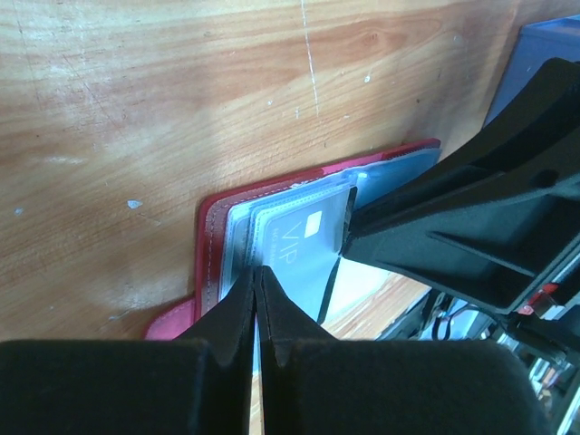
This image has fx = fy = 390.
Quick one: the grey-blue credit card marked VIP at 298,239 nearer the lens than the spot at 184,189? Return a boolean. false
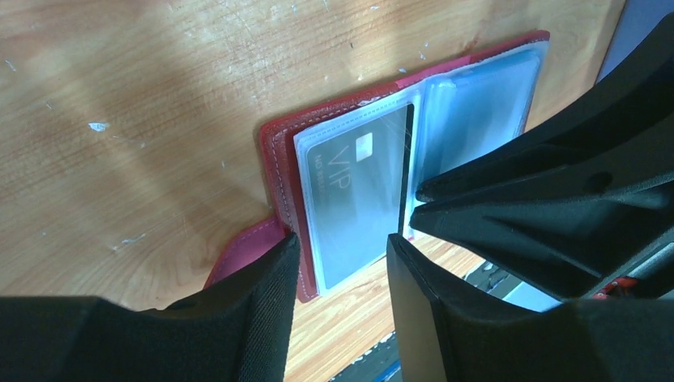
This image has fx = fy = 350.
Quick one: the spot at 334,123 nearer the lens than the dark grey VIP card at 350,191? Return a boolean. true
